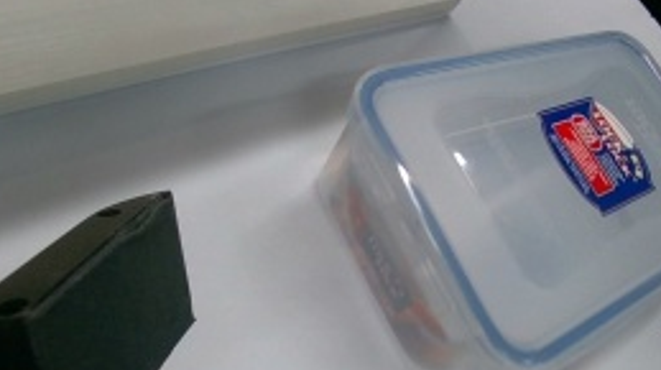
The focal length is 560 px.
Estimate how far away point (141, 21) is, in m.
0.237
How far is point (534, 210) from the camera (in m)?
0.208
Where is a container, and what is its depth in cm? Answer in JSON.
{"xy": [514, 197], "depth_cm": 20.7}
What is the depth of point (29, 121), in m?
0.213
